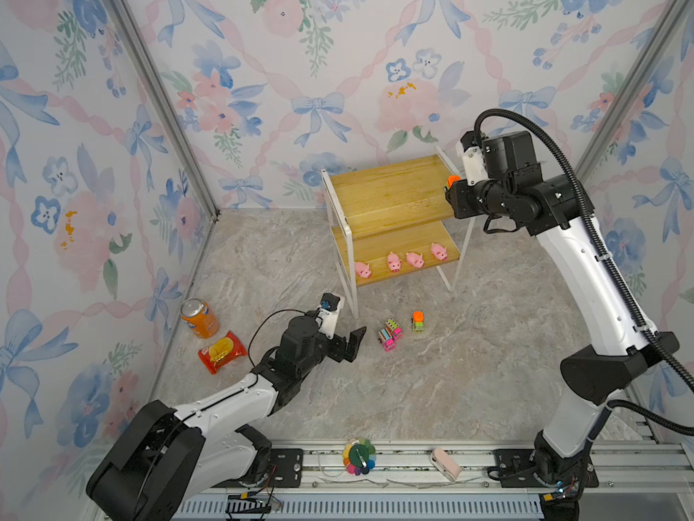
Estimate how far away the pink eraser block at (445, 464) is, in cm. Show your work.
Edges: (431, 450), (459, 477)
Physical span ≈ 7.5 cm
Span in the image = √((459 − 431)² + (477 − 450)²) = 39 px
Focal length ≈ 360 px
Distance = focal length × physical span ÷ span in the image = 360 × 7.5 ÷ 39 = 69.2 cm
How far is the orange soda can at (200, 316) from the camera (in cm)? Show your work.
Edges: (184, 300), (216, 332)
Physical span ≈ 11.6 cm
Span in the image = √((216 − 184)² + (332 − 300)²) = 45 px
Distance = focal length × physical span ÷ span in the image = 360 × 11.6 ÷ 45 = 92.8 cm
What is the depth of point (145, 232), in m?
0.887
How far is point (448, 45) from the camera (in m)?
0.862
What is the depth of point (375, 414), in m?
0.830
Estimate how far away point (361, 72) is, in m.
0.909
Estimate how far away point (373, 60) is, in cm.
88.9
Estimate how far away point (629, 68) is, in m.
0.887
